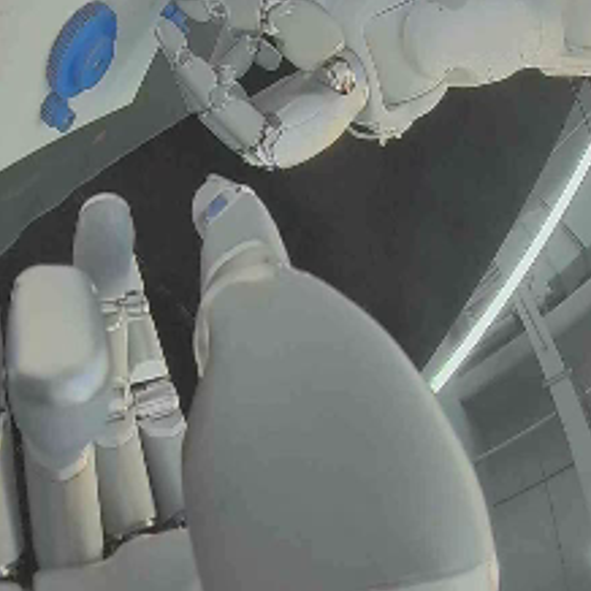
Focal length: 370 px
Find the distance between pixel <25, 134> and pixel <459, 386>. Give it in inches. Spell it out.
One hundred forty-seven inches

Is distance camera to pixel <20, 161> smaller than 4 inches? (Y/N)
N

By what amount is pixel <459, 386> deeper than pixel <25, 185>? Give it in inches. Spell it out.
One hundred twenty-three inches

